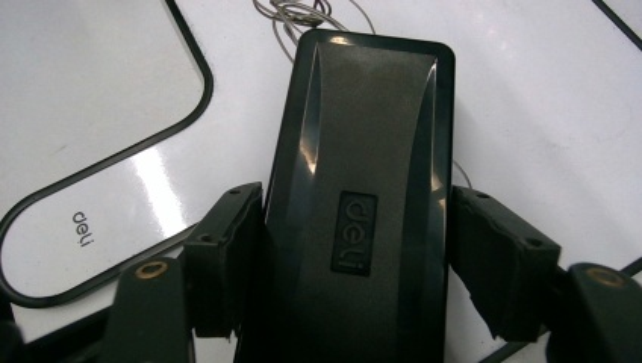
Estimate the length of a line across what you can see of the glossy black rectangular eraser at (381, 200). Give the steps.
Real size ≈ 4.4 cm
Edges: (266, 194), (446, 204)
Apparent size = √((446 − 266)² + (204 − 194)²) = 180 px
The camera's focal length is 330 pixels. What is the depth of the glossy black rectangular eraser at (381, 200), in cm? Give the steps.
Depth = focal length × real size ÷ apparent size = 330 × 4.4 ÷ 180 = 8.1 cm
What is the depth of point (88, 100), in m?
0.13
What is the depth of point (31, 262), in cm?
11.2
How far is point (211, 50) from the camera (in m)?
0.14
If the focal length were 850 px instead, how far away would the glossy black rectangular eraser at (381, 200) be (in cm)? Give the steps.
Depth = focal length × real size ÷ apparent size = 850 × 4.4 ÷ 180 = 20.8 cm
